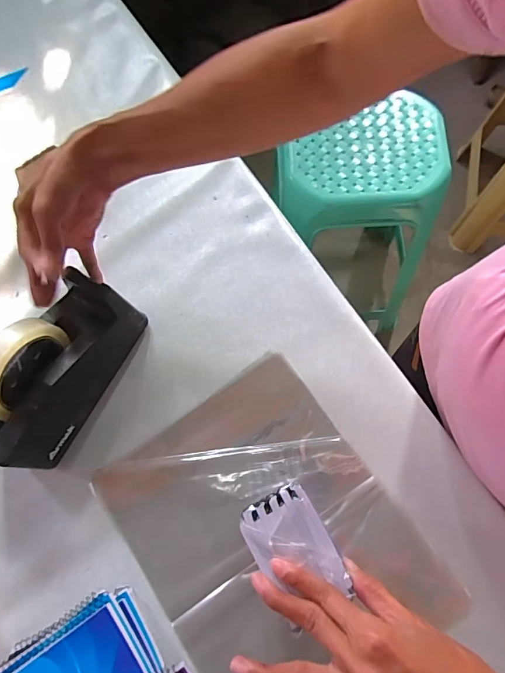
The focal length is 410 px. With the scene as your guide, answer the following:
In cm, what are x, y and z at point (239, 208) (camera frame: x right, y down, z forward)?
(-1.5, -16.1, 55.2)

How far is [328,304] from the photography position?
50.2 centimetres

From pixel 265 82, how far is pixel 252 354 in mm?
263

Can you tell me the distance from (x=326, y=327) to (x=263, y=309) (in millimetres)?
78

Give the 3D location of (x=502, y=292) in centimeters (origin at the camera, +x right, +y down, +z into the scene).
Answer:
(20.8, -3.5, 34.0)

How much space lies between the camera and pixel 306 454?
17.36 inches

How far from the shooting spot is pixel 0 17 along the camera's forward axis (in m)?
0.680

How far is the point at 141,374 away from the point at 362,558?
0.315 m

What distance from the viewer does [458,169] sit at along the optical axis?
1642 mm

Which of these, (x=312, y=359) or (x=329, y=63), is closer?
(x=329, y=63)

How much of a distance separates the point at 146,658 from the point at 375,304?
129.3cm

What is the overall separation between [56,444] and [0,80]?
543 mm

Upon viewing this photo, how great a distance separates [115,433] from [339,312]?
11.65 inches

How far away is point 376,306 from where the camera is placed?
145.0cm

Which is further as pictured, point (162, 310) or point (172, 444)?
point (162, 310)

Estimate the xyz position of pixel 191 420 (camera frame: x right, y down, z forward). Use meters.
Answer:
(-0.068, 0.097, 0.460)

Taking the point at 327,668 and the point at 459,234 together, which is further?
the point at 459,234

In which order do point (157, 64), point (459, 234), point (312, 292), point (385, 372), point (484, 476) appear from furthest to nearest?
point (459, 234), point (157, 64), point (312, 292), point (385, 372), point (484, 476)

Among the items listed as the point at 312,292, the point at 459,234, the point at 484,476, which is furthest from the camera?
the point at 459,234

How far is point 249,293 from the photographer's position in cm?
51.3

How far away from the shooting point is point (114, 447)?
453mm

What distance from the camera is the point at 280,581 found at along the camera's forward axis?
10.78 inches

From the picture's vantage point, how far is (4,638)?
0.399 metres
